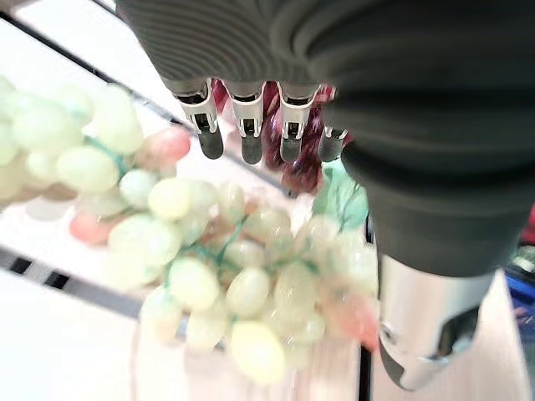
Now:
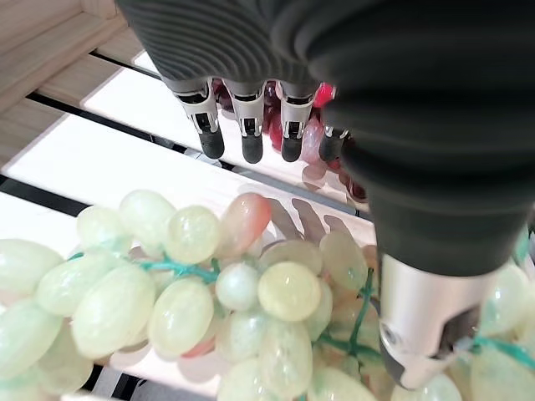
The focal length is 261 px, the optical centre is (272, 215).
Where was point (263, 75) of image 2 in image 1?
on the gripper
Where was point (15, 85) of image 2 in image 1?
out of view
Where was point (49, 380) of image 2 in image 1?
out of view
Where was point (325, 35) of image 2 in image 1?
on the gripper
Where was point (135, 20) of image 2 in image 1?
on the gripper
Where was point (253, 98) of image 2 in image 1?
on the gripper
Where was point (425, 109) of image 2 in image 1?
on the gripper
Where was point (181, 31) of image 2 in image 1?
on the gripper
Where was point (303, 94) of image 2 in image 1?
on the gripper
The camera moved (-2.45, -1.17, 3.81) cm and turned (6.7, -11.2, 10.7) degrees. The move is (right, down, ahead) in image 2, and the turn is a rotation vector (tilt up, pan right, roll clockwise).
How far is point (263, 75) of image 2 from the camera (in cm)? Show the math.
In image 1: it moves with the camera, so can't triangulate
Depth by eye ≈ 7.8 cm
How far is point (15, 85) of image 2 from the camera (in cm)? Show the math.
In image 1: out of view, so can't triangulate
Depth by eye ≈ 16.8 cm
